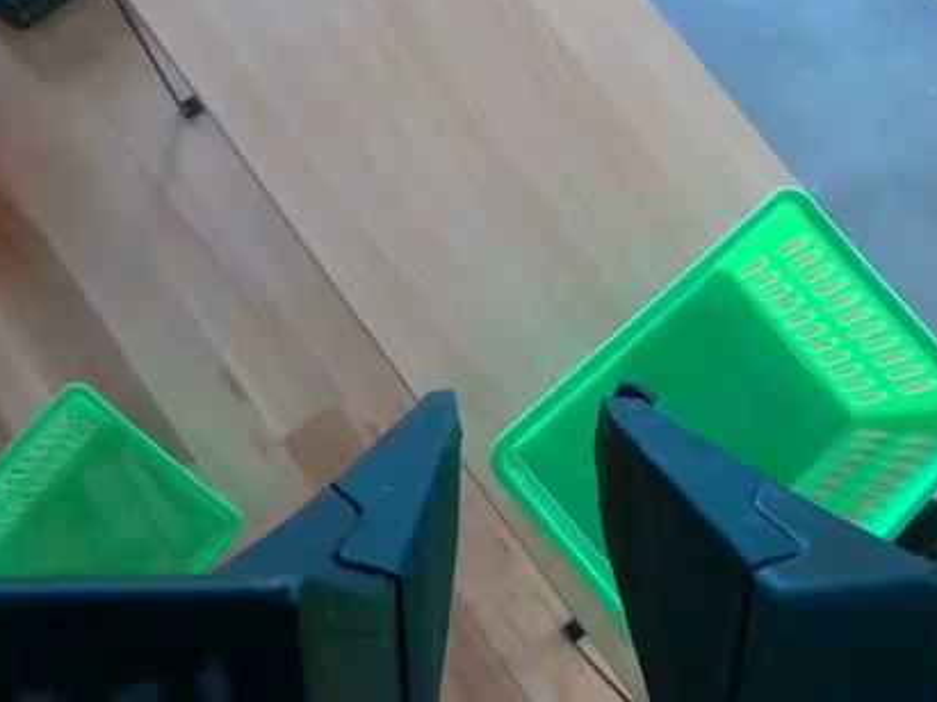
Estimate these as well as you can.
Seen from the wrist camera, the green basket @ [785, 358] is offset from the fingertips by 0.128 m right.
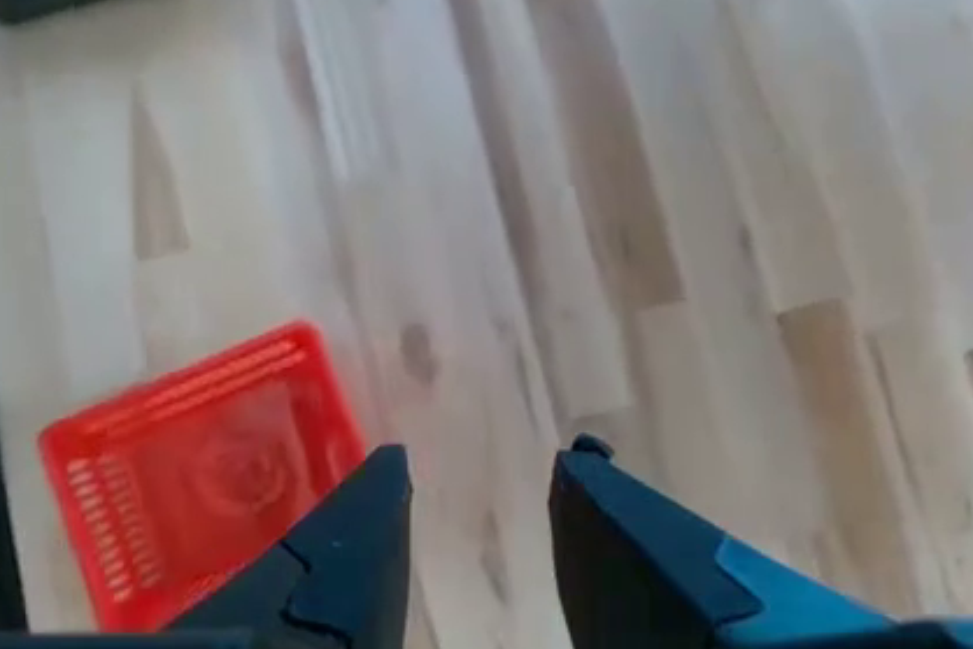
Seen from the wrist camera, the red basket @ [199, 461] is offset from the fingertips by 0.130 m left.
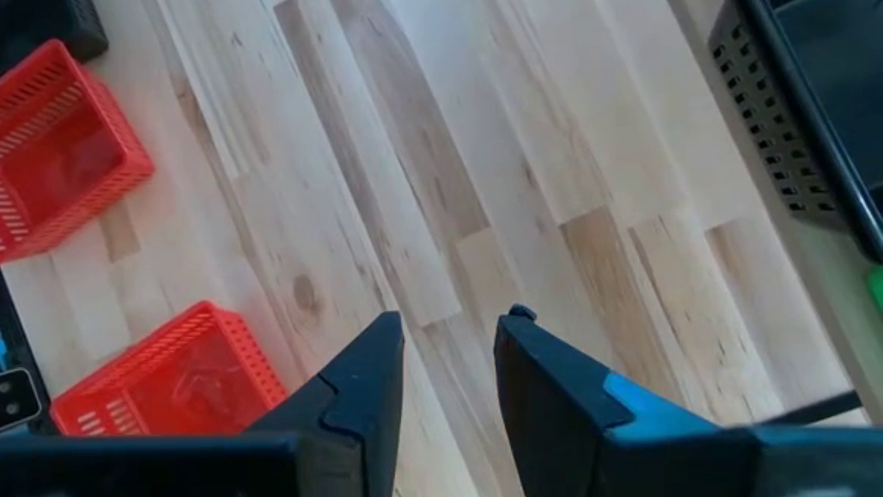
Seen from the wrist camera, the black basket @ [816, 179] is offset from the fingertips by 0.129 m right.
